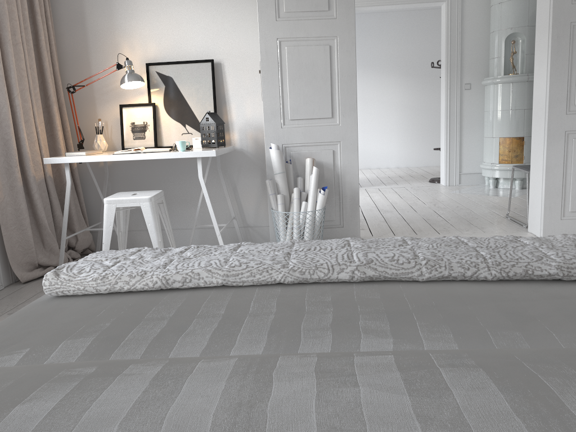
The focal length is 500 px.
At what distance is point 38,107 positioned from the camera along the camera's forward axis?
11.0 feet

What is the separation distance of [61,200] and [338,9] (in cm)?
236

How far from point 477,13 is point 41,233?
5.61 metres

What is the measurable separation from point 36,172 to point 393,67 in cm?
720

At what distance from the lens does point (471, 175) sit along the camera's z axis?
6.58 metres

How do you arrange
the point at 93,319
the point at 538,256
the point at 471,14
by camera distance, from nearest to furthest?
1. the point at 93,319
2. the point at 538,256
3. the point at 471,14

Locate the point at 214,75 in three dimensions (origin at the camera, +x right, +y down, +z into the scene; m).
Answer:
(-0.52, -0.99, 3.56)

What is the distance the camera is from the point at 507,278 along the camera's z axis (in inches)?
42.1

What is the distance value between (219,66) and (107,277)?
2732 mm

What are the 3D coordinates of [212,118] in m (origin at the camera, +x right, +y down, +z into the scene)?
(-0.51, -0.64, 3.33)

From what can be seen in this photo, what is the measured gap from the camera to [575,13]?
3.31 m

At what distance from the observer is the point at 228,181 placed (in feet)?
12.3

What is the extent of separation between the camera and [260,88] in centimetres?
361

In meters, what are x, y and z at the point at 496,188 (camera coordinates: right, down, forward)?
(2.59, -0.32, 6.19)

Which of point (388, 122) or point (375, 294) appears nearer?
point (375, 294)

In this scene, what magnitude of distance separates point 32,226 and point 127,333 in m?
2.72

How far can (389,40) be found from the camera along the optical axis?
8978 mm

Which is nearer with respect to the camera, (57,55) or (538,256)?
(538,256)

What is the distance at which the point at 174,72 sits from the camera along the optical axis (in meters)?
3.58

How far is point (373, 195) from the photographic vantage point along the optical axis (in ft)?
20.0

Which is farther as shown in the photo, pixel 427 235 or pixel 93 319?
pixel 427 235

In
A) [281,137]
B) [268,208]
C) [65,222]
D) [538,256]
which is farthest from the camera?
[268,208]

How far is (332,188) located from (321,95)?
2.17 feet
